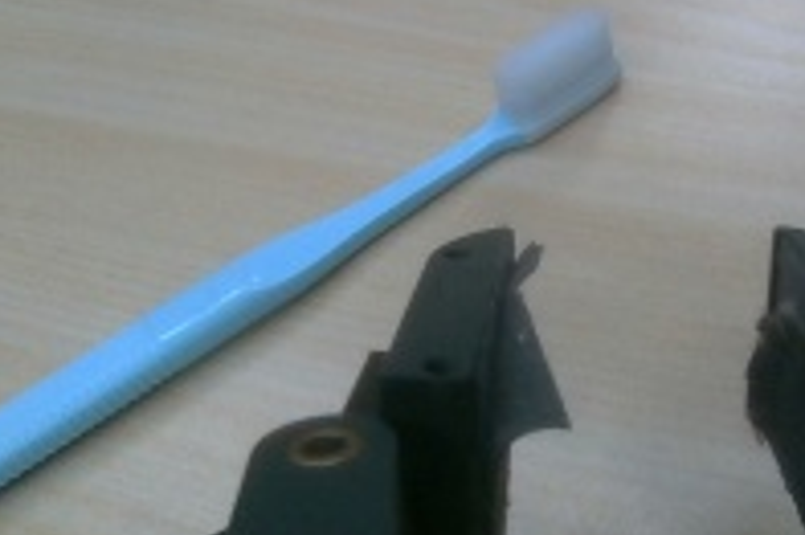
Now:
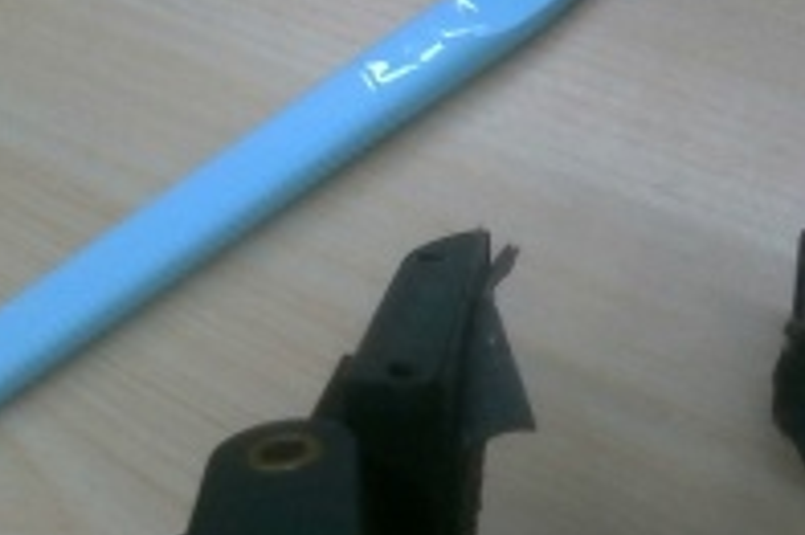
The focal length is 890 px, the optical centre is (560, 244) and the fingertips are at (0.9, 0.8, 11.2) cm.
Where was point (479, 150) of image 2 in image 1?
[254, 391]
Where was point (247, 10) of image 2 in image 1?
[54, 297]
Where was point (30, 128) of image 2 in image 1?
out of view
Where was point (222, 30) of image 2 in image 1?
[29, 315]
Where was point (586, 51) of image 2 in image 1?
[350, 304]
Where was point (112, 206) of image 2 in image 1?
out of view
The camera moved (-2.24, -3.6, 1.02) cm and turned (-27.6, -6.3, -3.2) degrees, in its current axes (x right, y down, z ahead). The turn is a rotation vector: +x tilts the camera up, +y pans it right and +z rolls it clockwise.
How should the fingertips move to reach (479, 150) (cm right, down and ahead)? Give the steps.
Match in image 1: (254, 391)
Lens distortion: small
Without the rotation = (254, 391) rotated by (27.6, 6.3, 3.2) degrees = (356, -62)
Shift in y = -62 − 150 = -212 px
Pixels from centre = -62 − 244 = -306 px
Depth = (focal length × move down − pixels from centre × move ahead) / shift = (890 × (-3.6) − (-306) × 1.02) / (-212) = (-3204 − (-312.12)) / (-212) = -2891.88 / (-212) = 13.6 cm
Right of the camera = (x − centre x) × depth / focal length = (479 − 560) × 13.6 / 890 = -1.2 cm
Down from the camera = (y − centre y) × depth / focal length = (150 − 244) × 13.6 / 890 = -1.4 cm
Offset = (right, down, depth) − fingertips = (-1.2, -1.4, 13.6) − (0.9, 0.8, 11.2) = (-2.1, -2.2, 2.4) cm
Would the fingertips close on that exact spot? no
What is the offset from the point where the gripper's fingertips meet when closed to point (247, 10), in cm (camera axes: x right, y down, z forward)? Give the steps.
Match in image 1: (54, 297)
Lens distortion: small
Without the rotation = (54, 297) rotated by (27.6, 6.3, 3.2) degrees = (146, -174)
Shift in y = -174 − 10 = -184 px
Pixels from centre = -174 − 244 = -418 px
Depth = (focal length × move down − pixels from centre × move ahead) / shift = (890 × (-3.6) − (-418) × 1.02) / (-184) = (-3204 − (-426.36)) / (-184) = -2777.64 / (-184) = 15.1 cm
Right of the camera = (x − centre x) × depth / focal length = (247 − 560) × 15.1 / 890 = -5.3 cm
Down from the camera = (y − centre y) × depth / focal length = (10 − 244) × 15.1 / 890 = -4.0 cm
Offset = (right, down, depth) − fingertips = (-5.3, -4.0, 15.1) − (0.9, 0.8, 11.2) = (-6.2, -4.8, 3.9) cm
Would the fingertips close on that exact spot? no
